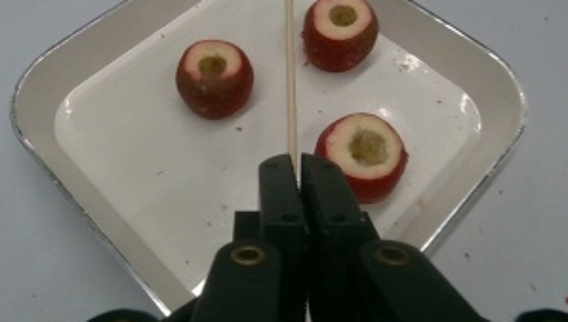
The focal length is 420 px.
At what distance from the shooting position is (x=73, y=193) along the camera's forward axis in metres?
0.132

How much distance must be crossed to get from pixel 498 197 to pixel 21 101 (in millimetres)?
180

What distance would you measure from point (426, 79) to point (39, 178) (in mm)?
161

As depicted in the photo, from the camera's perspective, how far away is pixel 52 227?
143mm

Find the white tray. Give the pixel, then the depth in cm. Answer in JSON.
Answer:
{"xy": [42, 94], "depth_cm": 15.4}

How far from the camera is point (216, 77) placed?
0.150 meters

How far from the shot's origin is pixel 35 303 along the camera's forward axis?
13.1 centimetres

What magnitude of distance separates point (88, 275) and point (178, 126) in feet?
0.208

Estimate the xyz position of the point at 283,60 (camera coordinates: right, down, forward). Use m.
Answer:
(-0.001, -0.043, 0.179)

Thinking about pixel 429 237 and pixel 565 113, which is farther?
pixel 565 113

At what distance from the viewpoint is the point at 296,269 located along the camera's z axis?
0.077 meters

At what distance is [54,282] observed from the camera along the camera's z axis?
0.440ft

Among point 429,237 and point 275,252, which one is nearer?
point 275,252

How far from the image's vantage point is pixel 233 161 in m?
0.155

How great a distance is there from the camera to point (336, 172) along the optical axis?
9.4 cm

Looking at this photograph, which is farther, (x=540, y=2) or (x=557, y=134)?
(x=540, y=2)

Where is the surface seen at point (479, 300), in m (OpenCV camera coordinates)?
(0.064, 0.046, 0.141)

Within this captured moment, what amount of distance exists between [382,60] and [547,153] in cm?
7.4

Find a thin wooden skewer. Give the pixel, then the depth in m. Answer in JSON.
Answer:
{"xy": [288, 42], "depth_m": 0.180}
